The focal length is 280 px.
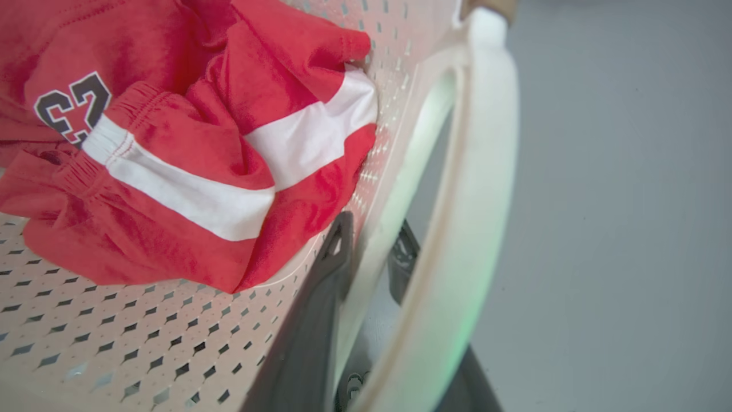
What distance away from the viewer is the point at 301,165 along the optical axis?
0.683 feet

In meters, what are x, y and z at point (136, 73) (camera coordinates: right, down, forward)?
(-0.142, -0.080, 0.174)

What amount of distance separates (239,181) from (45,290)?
0.129m

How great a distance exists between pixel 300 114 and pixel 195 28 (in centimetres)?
9.3

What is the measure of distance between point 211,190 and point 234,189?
0.013 meters

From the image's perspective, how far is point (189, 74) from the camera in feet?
0.650

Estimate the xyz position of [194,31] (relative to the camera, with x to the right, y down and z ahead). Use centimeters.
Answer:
(-11.9, -11.9, 19.6)

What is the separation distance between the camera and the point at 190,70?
0.198 metres

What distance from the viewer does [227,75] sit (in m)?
0.197

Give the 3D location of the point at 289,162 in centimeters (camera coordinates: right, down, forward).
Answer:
(-5.4, -2.8, 20.6)

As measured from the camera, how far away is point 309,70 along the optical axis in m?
0.183

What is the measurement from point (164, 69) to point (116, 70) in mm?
26

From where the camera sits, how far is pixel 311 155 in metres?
0.209

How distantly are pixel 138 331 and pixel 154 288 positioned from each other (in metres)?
0.033

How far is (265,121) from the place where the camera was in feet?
0.670

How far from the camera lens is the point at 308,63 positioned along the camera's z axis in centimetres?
18.2

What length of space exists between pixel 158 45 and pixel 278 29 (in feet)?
0.255

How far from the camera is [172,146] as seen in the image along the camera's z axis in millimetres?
163
